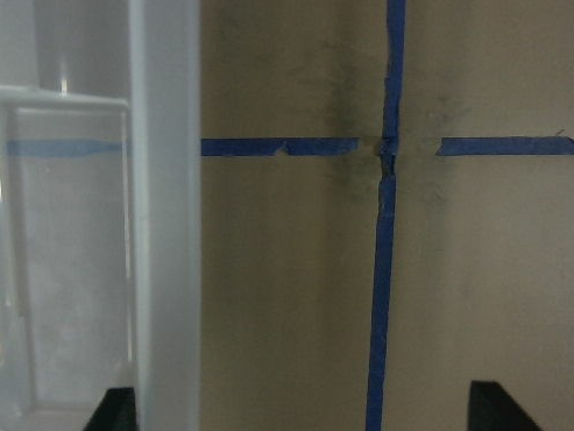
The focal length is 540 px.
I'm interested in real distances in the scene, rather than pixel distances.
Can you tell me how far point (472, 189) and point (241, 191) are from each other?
0.134 meters

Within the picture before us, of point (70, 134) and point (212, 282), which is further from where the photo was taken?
point (212, 282)

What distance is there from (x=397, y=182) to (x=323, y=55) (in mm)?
84

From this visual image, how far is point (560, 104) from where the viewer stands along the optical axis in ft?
1.016

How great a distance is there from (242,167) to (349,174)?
62 millimetres

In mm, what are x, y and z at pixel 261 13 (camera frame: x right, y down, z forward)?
(-14, -109, 288)

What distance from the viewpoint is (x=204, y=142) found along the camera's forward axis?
0.304 metres

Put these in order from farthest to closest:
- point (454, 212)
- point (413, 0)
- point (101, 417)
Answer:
1. point (454, 212)
2. point (413, 0)
3. point (101, 417)

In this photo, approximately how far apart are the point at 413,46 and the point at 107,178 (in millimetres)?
185

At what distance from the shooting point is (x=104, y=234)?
30.5cm

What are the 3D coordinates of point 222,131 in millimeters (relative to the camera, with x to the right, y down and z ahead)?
(-36, -48, 303)

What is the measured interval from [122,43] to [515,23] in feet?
0.699

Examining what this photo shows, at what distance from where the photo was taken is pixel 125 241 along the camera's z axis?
307 mm

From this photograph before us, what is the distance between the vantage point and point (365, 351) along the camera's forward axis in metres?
0.341

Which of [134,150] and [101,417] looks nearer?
[101,417]

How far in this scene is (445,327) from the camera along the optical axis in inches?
13.40

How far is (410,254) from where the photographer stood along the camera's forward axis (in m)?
0.327

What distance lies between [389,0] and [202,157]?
133mm

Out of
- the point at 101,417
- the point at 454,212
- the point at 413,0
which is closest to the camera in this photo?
the point at 101,417

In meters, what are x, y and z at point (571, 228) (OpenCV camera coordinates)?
(0.168, 0.008, 0.329)

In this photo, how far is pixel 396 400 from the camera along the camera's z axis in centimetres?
35.1

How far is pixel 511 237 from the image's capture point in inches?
12.91
